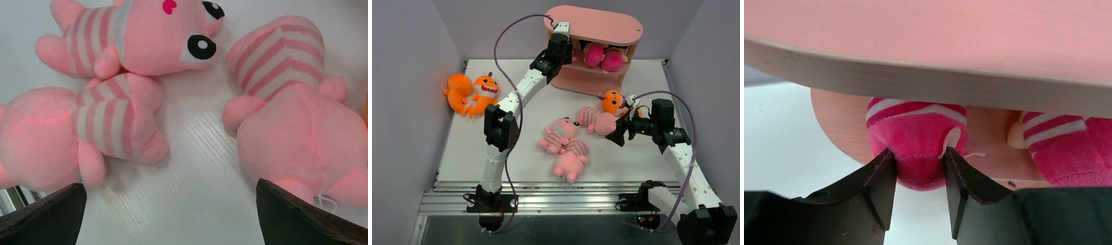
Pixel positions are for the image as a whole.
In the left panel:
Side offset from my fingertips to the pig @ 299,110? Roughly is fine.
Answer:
right by 104 mm
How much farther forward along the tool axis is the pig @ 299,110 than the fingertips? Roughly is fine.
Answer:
99 mm
